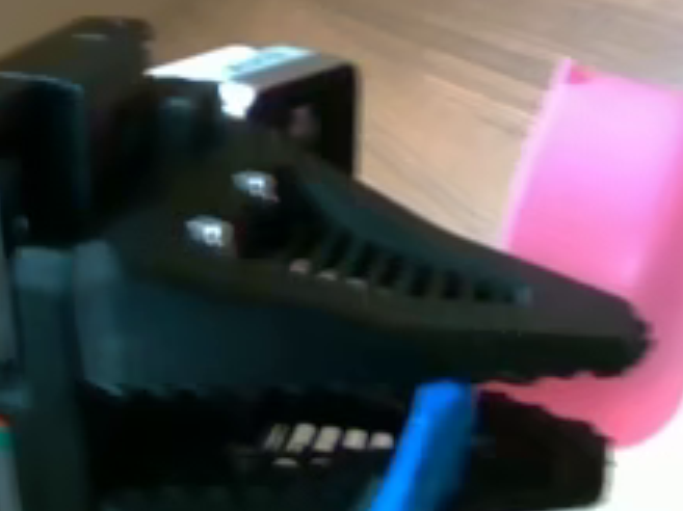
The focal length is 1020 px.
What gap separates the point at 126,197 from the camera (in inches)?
6.26

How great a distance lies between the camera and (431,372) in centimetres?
15.2

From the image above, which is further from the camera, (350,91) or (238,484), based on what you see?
(350,91)

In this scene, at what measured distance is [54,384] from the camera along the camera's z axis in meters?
0.15

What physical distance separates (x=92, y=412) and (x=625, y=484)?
0.29 metres

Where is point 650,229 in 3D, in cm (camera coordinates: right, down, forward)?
(4.8, -0.4, 17.4)

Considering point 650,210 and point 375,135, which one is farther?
point 375,135

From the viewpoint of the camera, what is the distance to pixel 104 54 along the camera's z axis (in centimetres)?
17.0

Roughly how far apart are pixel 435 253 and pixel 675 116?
0.05 m

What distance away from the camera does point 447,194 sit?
1.738 feet

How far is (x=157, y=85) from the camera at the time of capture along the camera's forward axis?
186 millimetres

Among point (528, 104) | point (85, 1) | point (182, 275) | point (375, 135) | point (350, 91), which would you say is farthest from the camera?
point (85, 1)

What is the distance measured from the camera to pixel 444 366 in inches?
5.99

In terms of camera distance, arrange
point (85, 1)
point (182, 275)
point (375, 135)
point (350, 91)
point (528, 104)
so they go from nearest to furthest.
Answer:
point (182, 275), point (350, 91), point (528, 104), point (375, 135), point (85, 1)

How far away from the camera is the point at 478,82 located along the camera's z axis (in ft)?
1.85

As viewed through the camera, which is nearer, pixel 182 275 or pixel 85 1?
pixel 182 275

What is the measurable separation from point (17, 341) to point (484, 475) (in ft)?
0.25

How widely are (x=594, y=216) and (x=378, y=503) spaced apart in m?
0.07

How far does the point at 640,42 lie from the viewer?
20.11 inches

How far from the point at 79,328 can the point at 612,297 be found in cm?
8.1

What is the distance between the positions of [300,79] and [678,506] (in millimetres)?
236

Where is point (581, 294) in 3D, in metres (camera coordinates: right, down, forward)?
(0.036, 0.006, 0.164)

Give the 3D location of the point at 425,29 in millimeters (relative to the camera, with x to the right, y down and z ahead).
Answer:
(48, -135, 615)
